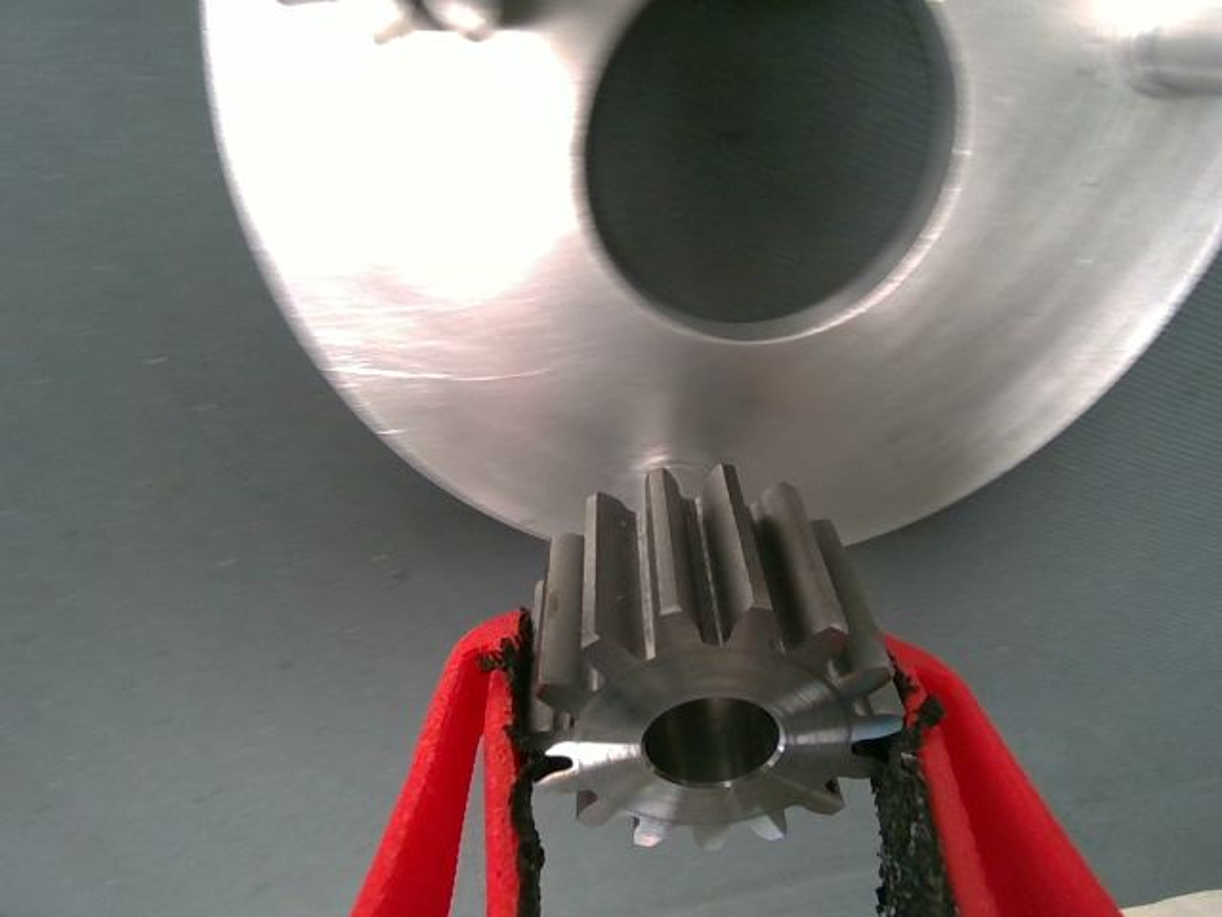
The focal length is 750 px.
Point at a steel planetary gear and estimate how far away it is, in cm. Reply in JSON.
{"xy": [715, 686], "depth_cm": 7.6}
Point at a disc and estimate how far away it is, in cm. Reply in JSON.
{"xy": [472, 295], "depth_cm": 10.5}
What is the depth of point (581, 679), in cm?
7.6
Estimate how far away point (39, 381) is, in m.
0.111
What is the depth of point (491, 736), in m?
0.077
